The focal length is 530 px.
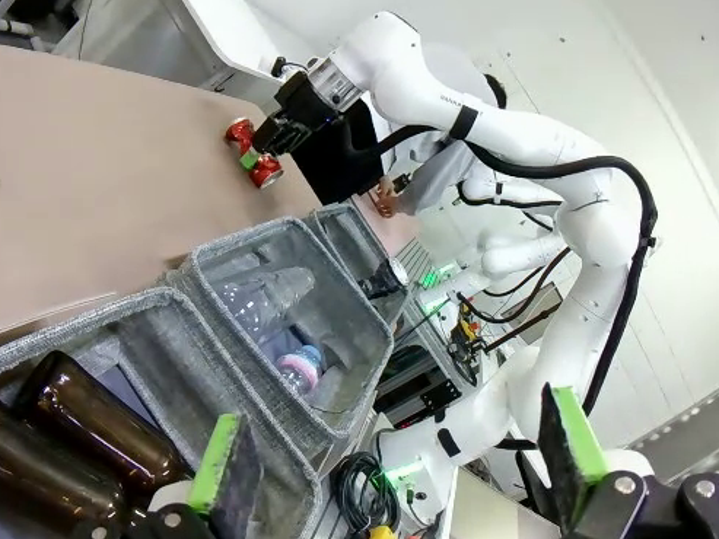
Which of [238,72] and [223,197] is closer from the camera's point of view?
[223,197]

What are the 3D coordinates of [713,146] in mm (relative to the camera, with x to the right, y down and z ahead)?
(1930, -680, 2379)

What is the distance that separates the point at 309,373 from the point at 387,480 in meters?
0.464

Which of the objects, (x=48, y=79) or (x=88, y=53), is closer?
(x=48, y=79)

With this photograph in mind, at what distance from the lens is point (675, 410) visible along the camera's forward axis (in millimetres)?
3057

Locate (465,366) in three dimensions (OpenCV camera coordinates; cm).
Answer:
(48.3, 44.1, 234.4)

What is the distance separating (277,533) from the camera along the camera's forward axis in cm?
39.5

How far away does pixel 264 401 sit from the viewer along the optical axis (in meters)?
0.442

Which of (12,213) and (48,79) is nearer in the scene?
(12,213)

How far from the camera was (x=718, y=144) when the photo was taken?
232.2cm

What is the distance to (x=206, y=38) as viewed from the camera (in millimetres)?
1196

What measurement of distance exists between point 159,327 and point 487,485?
3.014ft

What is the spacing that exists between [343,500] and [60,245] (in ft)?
2.024

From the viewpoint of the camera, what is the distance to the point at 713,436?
280.5cm

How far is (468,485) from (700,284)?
8.462ft

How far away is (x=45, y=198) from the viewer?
16.92 inches

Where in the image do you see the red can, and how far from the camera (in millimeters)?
(255, 156), 876 millimeters

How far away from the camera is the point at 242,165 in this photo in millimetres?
883
